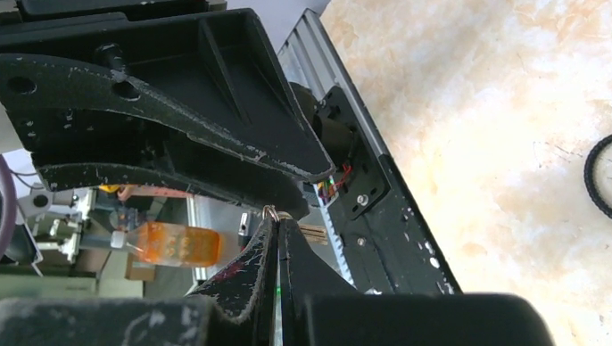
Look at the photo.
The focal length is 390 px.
Question: In terms of depth, which comes first from the camera: the spot at pixel <441, 186> or the spot at pixel <297, 252>?
Answer: spot at pixel <297, 252>

Question: Does the gap between the lens and the spot at pixel <407, 187> exceed 1 metre? (yes/no)
Answer: no

Question: Find the real distance, not the image one, between the spot at pixel <193, 224> and the spot at pixel <100, 54>. I need it in m. Number only.
Answer: 0.846

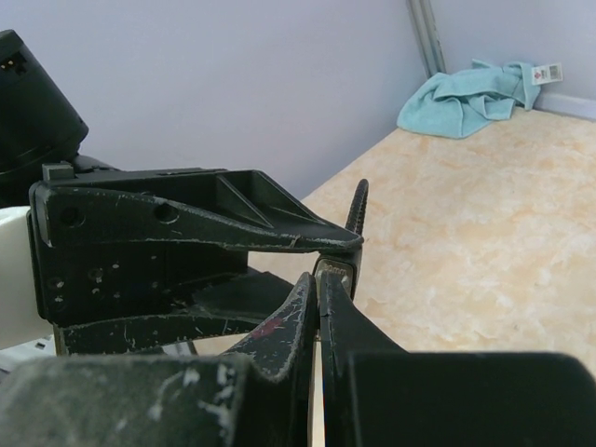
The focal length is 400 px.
Question: In terms of depth, which comes first from the camera: the spot at pixel <587, 311> or the spot at pixel <224, 100>?
Answer: spot at pixel <587, 311>

Question: Does the gap between the lens and the spot at pixel <187, 254> exceed 0.12 metres? (yes/no)
Answer: yes

Question: Find the real distance, not the image one, between the spot at pixel <35, 46> and the spot at pixel <105, 272>. I need it in m. Number only.
Answer: 0.557

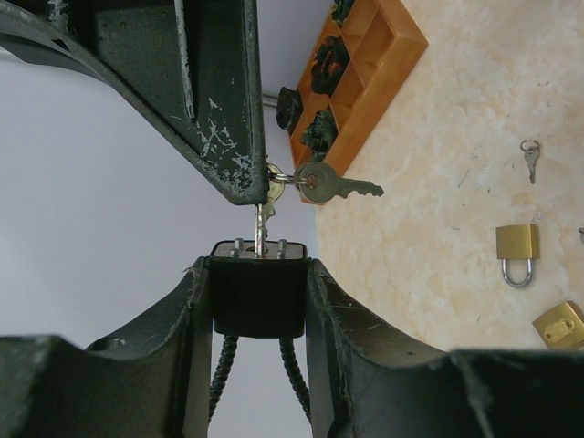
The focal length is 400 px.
Question: In terms of depth, which comes first from the camera: the spot at pixel <227, 143> or the spot at pixel <422, 245>?
Answer: spot at pixel <227, 143>

Question: Does the gap between the lens and the spot at pixel <412, 199> exceed 1 metre? (yes/no)
Answer: no

Question: Find the real distance, not the image one, between the spot at pixel <485, 391> and the spot at pixel <412, 199>. I need it in m. Number only.
Answer: 0.521

